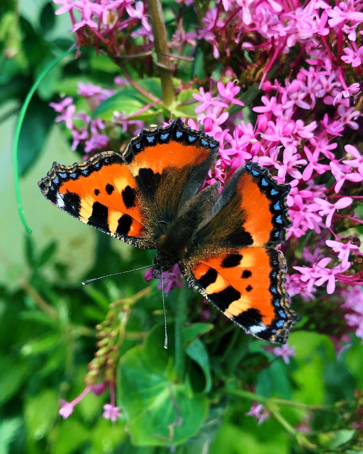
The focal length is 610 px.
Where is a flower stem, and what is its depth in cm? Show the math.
Location: (179, 333)
Edges: (179, 379), (184, 285)
Apparent span = sqrt((184 - 179)^2 + (379 - 285)^2) = 94 px
Real span ≈ 1.8 cm
Distance = focal length * real span / apparent span = 610 * 1.8 / 94 = 11.7 cm
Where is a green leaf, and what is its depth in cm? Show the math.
Location: (157, 404)
Edges: (119, 363), (190, 436)
Apparent span = sqrt((190 - 119)^2 + (436 - 363)^2) = 102 px
Real span ≈ 2.1 cm
Distance = focal length * real span / apparent span = 610 * 2.1 / 102 = 12.6 cm
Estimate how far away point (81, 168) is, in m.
0.11
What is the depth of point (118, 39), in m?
0.11
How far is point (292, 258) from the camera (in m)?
0.11
